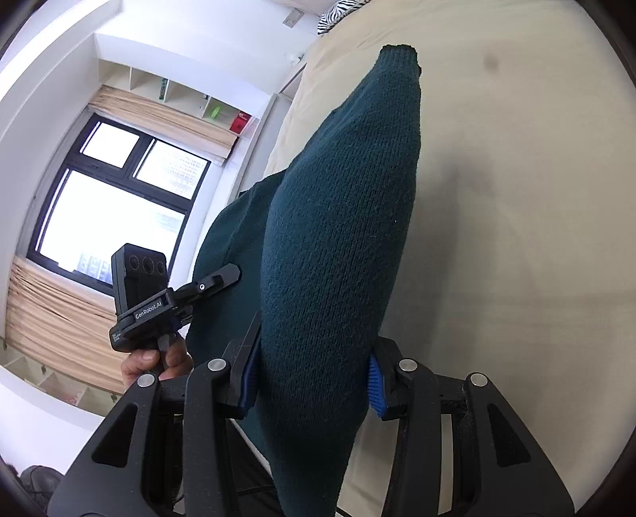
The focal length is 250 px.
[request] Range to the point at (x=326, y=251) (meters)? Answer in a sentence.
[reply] I'd estimate 0.08 m.
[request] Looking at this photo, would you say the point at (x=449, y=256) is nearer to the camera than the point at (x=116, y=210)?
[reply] yes
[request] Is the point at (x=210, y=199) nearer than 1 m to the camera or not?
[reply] no
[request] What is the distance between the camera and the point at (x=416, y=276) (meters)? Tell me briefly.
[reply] Close to 0.16 m.
